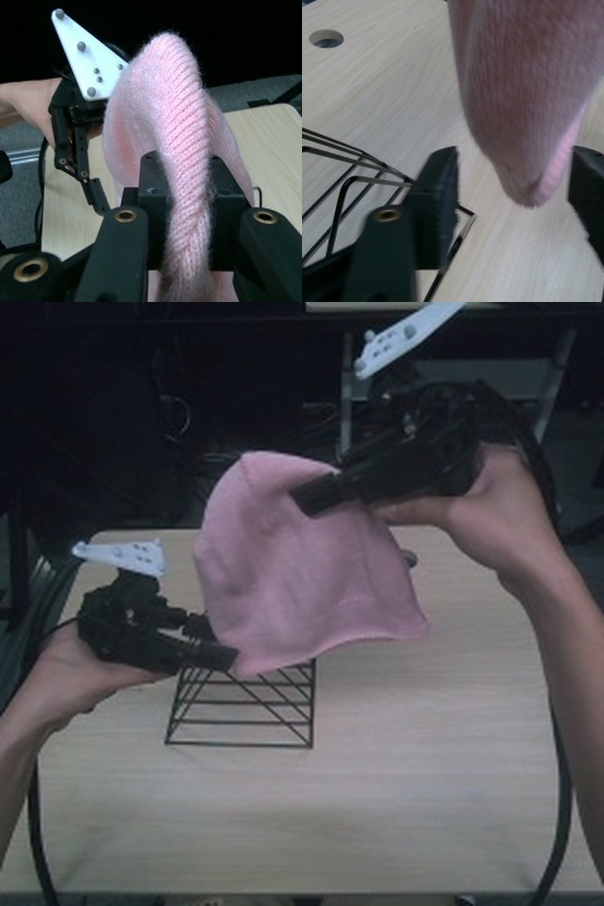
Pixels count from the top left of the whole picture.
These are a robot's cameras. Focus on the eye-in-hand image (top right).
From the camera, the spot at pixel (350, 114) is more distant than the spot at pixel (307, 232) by 3.5 in.
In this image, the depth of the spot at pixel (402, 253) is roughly 2.3 in.
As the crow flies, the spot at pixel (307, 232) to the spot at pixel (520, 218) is 9.3 in.
